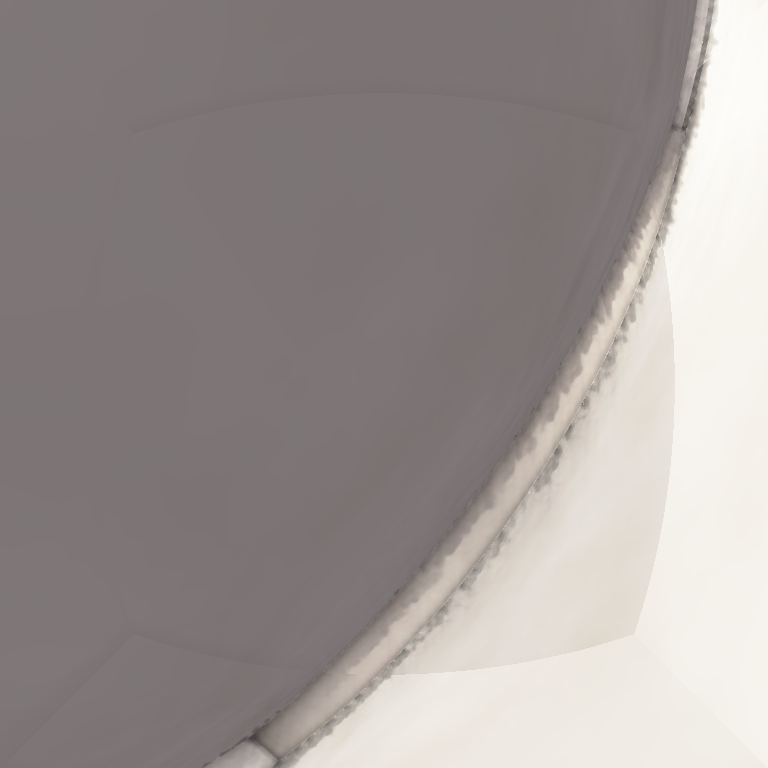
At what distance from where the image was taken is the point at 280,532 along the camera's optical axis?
14.3 cm

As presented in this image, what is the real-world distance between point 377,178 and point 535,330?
0.342 m

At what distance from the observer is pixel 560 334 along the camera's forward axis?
0.663 m

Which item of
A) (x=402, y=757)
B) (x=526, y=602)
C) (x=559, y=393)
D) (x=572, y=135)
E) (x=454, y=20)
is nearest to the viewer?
(x=454, y=20)

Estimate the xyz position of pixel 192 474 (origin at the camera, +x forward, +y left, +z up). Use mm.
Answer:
(84, 49, -23)

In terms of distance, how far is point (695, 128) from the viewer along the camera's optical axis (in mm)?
1029

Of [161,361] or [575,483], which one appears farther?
[575,483]

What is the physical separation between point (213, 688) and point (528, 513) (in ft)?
2.488

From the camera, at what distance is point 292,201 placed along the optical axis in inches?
2.59

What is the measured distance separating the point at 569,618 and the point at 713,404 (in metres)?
0.160

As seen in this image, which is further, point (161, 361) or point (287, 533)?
point (287, 533)

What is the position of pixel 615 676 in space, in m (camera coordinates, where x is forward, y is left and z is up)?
(0.094, -0.092, -0.116)

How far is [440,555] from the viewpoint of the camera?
114.9 cm

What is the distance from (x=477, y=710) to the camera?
0.588 ft

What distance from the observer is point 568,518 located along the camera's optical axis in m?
0.380

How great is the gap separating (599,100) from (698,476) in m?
0.251

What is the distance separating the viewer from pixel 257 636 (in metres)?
0.201

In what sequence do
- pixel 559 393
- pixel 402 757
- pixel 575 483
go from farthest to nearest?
pixel 559 393, pixel 575 483, pixel 402 757

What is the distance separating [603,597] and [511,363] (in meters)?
0.243

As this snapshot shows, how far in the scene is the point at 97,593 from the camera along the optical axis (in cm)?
7.0

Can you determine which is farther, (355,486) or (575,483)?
(575,483)

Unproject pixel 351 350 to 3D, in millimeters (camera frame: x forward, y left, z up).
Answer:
(113, 10, 10)

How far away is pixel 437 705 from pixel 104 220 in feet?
1.331
